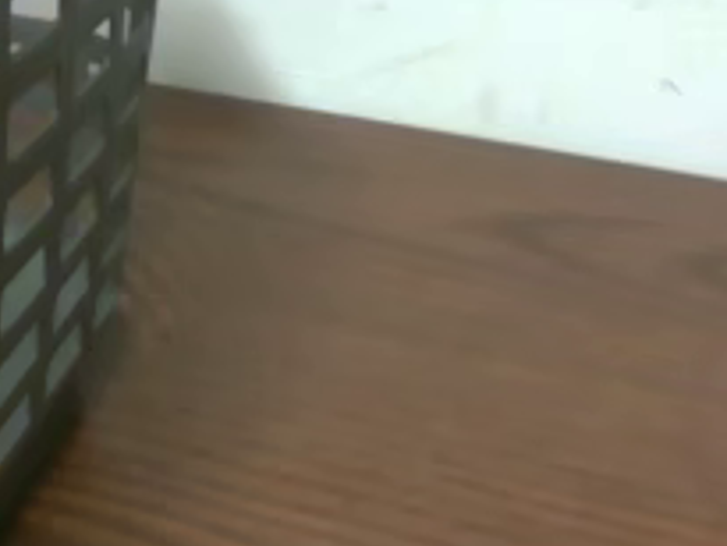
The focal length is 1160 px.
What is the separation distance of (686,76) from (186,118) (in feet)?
0.821

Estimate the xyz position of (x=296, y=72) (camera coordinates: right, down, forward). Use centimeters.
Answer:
(-3.7, -10.6, 61.5)

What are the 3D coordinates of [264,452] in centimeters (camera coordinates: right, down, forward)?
(-3.3, 5.8, 37.2)

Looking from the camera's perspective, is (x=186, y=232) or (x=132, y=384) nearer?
(x=132, y=384)

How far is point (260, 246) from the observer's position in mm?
487

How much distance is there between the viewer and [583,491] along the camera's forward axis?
1.228 feet

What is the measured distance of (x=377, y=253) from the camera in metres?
0.492

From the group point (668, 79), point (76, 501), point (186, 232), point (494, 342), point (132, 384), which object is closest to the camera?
point (76, 501)

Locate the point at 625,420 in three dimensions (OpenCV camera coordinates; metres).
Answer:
(0.092, 0.052, 0.412)

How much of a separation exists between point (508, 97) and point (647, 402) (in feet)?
0.745

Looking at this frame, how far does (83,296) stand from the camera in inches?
12.55

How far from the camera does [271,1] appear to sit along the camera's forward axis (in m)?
0.599

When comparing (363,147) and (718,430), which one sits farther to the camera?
(363,147)

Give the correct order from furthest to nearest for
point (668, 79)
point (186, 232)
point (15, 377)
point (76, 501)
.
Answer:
1. point (668, 79)
2. point (186, 232)
3. point (76, 501)
4. point (15, 377)

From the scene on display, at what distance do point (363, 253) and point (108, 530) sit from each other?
0.194 metres

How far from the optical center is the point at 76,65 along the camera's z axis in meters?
0.260

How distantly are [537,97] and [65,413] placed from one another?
0.340m

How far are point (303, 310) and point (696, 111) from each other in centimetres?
25.2

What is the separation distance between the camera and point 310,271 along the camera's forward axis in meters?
0.474

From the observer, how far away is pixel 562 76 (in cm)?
59.1

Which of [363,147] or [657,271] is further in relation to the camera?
[363,147]

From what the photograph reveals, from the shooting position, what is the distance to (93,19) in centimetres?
26.3

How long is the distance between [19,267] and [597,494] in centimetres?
20.8
